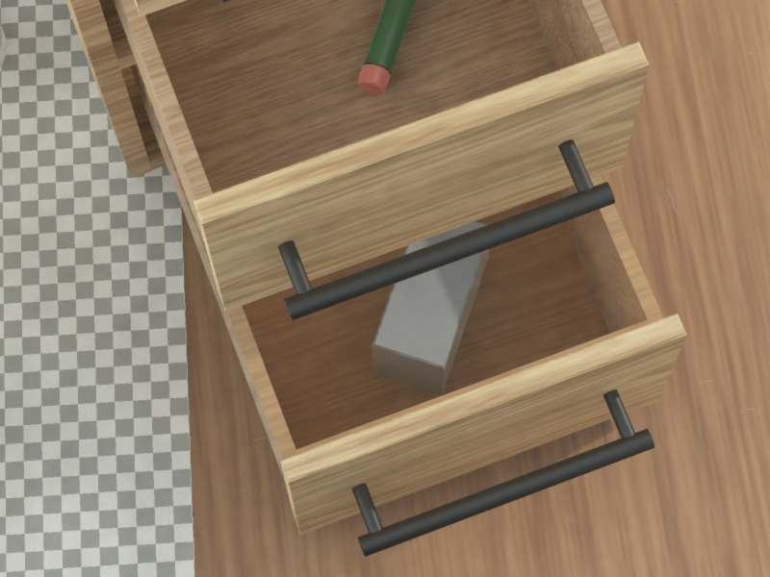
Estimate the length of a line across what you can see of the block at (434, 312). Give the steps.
Real span ≈ 4.4 cm
Endpoints: (389, 297), (465, 323)
Apparent span = √((465 - 389)² + (323 - 297)²) = 80 px
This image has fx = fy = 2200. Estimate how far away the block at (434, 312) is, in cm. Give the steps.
Depth = focal length · real span / apparent span = 2200 · 4.4 / 80 = 121.0 cm
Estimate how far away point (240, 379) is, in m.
1.23
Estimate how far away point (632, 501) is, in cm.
120.8
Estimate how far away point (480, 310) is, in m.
1.22
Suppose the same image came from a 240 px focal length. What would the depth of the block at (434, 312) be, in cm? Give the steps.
Depth = focal length · real span / apparent span = 240 · 4.4 / 80 = 13.2 cm
